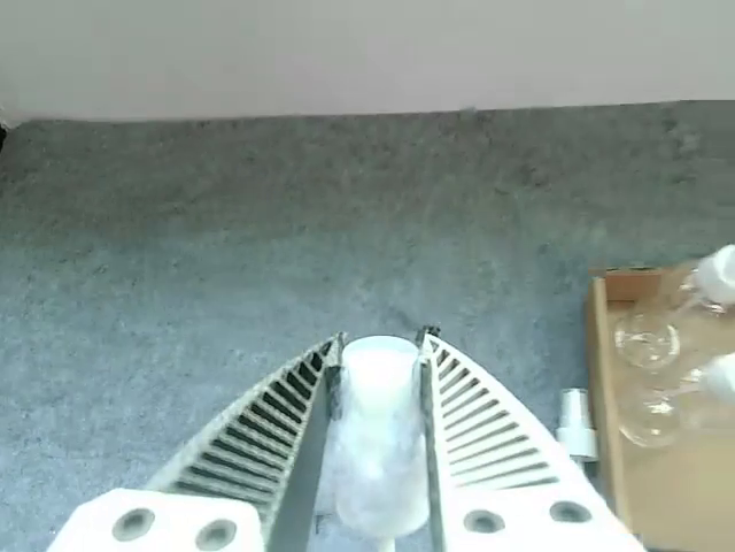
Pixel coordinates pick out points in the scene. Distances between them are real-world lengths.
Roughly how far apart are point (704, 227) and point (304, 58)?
12.36 inches

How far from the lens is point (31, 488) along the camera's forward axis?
1.211ft

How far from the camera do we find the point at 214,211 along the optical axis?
1.429ft

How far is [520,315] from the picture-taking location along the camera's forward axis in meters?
0.357

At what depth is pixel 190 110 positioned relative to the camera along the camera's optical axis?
0.470m

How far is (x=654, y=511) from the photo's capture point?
11.74 inches

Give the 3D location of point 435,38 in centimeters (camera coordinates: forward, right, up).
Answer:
(37.2, 4.9, 16.9)

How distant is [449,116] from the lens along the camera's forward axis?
43.2cm

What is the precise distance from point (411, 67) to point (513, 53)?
2.95 inches

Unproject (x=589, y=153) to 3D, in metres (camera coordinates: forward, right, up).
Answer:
(0.396, 0.170, 0.093)

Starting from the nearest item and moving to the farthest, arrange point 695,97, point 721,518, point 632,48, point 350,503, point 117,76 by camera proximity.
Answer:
point 350,503, point 721,518, point 632,48, point 695,97, point 117,76

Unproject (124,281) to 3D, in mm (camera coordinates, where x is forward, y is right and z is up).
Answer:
(424, -197, -4)

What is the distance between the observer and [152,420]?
0.374m

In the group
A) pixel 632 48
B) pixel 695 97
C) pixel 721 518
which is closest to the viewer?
pixel 721 518

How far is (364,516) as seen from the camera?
14.8cm

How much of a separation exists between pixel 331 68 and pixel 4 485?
394mm

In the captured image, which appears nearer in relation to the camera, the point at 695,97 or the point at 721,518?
the point at 721,518

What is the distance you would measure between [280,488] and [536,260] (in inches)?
12.55

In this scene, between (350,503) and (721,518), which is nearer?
(350,503)

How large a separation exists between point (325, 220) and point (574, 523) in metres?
0.355

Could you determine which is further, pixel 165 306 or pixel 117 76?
pixel 117 76

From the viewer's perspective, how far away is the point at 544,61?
38.1cm

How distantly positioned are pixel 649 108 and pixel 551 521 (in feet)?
1.361
